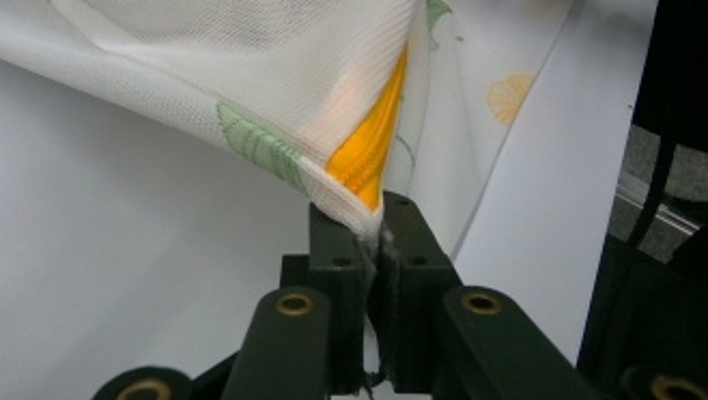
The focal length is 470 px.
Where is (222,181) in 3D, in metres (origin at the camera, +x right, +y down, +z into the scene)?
(-0.055, -0.008, 0.192)

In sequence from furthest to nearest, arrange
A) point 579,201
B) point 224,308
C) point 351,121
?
point 579,201 > point 224,308 > point 351,121

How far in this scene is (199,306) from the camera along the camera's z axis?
161 millimetres

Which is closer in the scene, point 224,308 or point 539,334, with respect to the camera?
point 539,334

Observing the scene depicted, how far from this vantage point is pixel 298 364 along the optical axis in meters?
0.059

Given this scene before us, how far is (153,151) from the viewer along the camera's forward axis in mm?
191

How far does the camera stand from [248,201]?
7.49 inches

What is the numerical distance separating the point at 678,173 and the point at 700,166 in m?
0.096

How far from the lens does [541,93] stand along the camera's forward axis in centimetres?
27.6

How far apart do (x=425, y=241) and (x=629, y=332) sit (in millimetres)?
305

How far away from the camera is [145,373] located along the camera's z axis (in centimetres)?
5.9

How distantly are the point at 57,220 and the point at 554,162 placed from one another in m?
0.230

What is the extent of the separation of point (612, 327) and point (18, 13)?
0.378 m

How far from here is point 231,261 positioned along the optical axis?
0.174 meters

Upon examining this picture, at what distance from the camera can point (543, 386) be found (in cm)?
5.6

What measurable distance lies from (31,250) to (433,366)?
148mm

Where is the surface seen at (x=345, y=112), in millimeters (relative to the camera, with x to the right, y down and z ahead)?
(-2, -20, 110)

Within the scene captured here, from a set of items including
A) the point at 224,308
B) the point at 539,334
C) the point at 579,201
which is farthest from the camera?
the point at 579,201

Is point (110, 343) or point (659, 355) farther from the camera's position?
point (659, 355)

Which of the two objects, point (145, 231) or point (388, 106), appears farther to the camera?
point (145, 231)

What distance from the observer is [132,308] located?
155mm

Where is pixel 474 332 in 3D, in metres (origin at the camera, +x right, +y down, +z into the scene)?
(0.016, 0.018, 0.066)

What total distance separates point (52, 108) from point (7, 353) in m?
0.103
